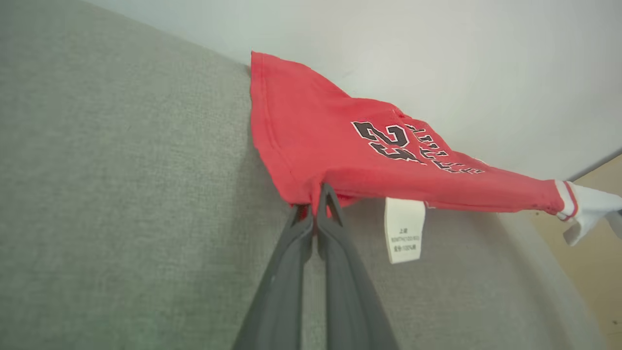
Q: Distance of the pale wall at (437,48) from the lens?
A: That's 463mm.
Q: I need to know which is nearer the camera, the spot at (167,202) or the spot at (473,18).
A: Looks like the spot at (167,202).
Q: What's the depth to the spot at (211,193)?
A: Around 153mm.
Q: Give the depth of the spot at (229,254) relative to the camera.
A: Looks like 135mm.
